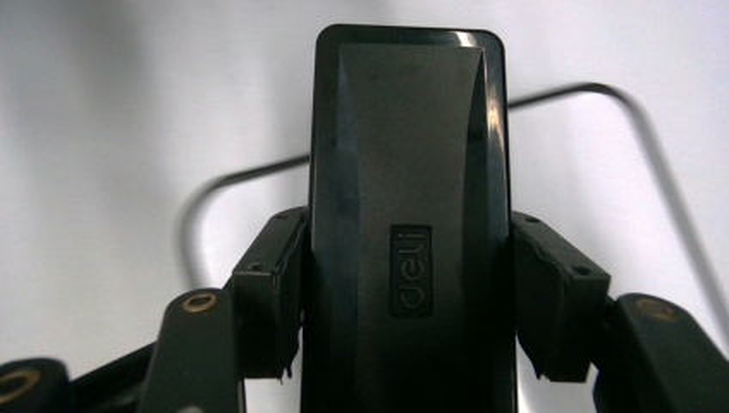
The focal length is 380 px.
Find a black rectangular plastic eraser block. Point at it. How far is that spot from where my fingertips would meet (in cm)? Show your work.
Where the fingertips would meet: pixel (393, 228), depth ≈ 11.2 cm
Black rectangular plastic eraser block: pixel (408, 322), depth ≈ 7.7 cm
Ahead = object depth - fingertip depth = 7.7 - 11.2 = -3.5 cm
Right of the fingertips ≈ 0.0 cm
Down from the fingertips ≈ 1.7 cm
Distance = √(ahead² + right² + down²) = √((-3.5)² + 0.0² + 1.7²) = 3.9 cm
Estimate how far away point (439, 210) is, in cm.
8.0
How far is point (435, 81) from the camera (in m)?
0.083
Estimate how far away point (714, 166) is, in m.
0.140
